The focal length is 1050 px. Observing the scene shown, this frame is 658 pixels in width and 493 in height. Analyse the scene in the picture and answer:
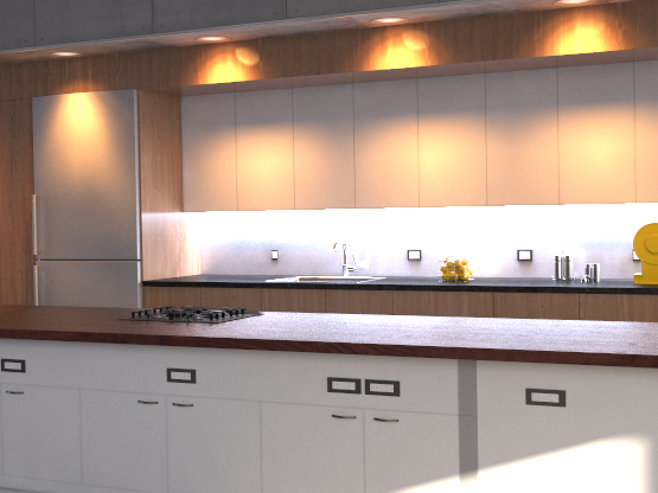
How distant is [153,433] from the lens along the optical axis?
5093mm

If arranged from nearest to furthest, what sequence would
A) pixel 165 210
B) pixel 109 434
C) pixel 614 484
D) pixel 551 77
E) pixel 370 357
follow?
pixel 614 484, pixel 370 357, pixel 109 434, pixel 551 77, pixel 165 210

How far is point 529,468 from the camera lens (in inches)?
170

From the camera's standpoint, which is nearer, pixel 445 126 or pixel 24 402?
pixel 24 402

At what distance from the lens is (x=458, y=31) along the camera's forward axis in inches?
258

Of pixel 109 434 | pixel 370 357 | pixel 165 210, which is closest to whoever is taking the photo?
pixel 370 357

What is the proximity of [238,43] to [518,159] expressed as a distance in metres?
2.07

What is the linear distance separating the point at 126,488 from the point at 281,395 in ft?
3.32

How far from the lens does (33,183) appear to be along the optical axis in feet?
26.4

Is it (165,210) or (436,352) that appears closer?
(436,352)

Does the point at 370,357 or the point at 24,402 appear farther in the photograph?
the point at 24,402

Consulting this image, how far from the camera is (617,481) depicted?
4.16 metres

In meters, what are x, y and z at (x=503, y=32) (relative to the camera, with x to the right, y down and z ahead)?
(1.07, -1.32, 6.44)

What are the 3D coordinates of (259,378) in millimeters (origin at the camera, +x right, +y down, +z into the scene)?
(-321, 607, 4834)

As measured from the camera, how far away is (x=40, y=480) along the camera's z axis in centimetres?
541

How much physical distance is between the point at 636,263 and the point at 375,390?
2999 mm

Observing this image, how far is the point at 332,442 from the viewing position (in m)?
4.69

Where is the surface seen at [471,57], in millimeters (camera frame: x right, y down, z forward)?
(885, -1179, 6531)

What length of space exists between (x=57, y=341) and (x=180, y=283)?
86.6 inches

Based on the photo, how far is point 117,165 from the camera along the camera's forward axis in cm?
763

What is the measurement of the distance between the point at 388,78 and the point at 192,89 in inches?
57.8

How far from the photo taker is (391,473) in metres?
4.57

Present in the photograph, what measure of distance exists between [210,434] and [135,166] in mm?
3127
